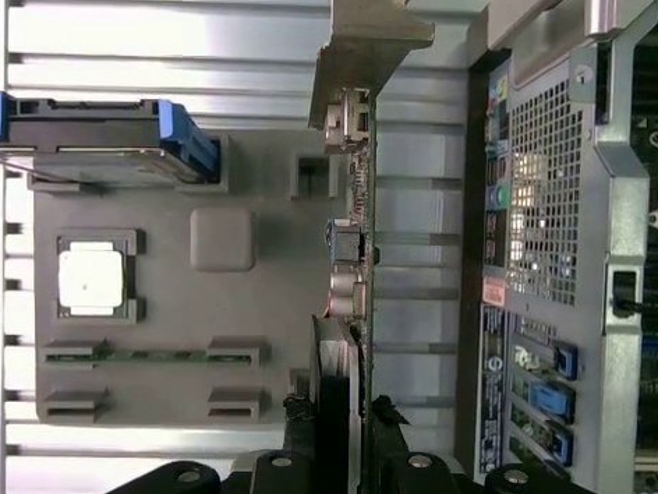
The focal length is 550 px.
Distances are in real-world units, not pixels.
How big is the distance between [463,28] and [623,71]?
6.73 inches

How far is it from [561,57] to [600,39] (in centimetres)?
3.8

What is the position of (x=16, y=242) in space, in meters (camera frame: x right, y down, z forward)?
(-0.223, -0.003, 0.383)

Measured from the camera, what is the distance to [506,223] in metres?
0.35

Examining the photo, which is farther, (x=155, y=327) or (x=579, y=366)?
(x=155, y=327)

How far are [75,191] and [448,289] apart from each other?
27.3 cm

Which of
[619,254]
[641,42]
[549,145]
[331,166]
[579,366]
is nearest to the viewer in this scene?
[619,254]

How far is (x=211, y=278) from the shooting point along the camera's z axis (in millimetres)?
387

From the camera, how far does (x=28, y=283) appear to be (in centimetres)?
38.6

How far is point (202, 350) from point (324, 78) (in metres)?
0.28

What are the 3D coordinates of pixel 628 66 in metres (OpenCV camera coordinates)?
(0.134, -0.081, 0.249)

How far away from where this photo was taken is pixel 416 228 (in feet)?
1.31

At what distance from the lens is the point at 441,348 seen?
403 mm

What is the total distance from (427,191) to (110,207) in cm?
22.4

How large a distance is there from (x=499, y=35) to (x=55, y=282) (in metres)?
0.33

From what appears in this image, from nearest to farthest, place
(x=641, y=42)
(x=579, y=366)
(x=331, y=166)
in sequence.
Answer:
(x=579, y=366)
(x=331, y=166)
(x=641, y=42)

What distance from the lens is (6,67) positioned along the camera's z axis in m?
0.38

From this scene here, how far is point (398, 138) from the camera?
1.302ft

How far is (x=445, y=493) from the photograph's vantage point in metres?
0.10

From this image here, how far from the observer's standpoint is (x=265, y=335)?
15.39 inches

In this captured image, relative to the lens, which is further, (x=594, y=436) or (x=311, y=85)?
(x=311, y=85)

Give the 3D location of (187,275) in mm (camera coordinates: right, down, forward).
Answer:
(-100, 20, 385)

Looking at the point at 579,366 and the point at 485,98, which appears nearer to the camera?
the point at 579,366
